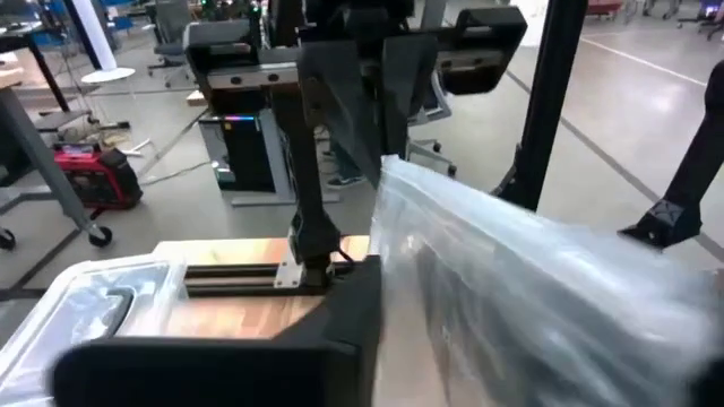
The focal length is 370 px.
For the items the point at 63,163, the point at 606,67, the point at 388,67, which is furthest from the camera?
the point at 606,67

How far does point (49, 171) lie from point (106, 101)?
329.7cm

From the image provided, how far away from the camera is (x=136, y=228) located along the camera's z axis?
2248 mm

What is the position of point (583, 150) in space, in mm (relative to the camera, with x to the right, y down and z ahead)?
(1706, -433, 2834)

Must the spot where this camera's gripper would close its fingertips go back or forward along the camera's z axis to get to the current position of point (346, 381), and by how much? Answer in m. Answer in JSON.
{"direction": "back", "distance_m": 0.067}

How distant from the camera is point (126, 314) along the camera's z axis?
0.500m

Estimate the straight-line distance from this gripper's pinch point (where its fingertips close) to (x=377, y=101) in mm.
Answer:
113

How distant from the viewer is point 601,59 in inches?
192.99

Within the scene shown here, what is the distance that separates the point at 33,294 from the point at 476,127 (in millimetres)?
3283

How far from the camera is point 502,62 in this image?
8.44 inches

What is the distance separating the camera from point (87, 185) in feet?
7.751

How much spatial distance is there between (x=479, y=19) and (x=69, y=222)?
2931mm

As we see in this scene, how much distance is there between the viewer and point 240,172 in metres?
2.454

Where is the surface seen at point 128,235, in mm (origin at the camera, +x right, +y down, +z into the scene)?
(-1425, 177, 2196)

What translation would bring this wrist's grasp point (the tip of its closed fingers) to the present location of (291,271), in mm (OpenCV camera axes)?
(-158, 114, 635)

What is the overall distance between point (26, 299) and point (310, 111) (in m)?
2.362

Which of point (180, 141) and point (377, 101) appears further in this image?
point (180, 141)

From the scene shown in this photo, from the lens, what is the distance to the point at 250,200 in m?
2.440

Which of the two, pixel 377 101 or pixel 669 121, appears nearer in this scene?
pixel 377 101

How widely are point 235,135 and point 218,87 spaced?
2.222m

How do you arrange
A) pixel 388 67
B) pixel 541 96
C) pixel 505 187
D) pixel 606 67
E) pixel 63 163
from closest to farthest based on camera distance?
pixel 388 67 → pixel 541 96 → pixel 505 187 → pixel 63 163 → pixel 606 67

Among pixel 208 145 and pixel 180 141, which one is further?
pixel 180 141

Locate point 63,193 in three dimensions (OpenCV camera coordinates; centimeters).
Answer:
(-158.8, -6.7, 191.6)

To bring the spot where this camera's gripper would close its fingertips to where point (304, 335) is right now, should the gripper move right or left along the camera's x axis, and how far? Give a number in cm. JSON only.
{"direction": "left", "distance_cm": 2.0}

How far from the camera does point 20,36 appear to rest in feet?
9.946

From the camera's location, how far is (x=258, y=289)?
72.1 cm

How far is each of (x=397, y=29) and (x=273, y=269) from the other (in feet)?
2.116
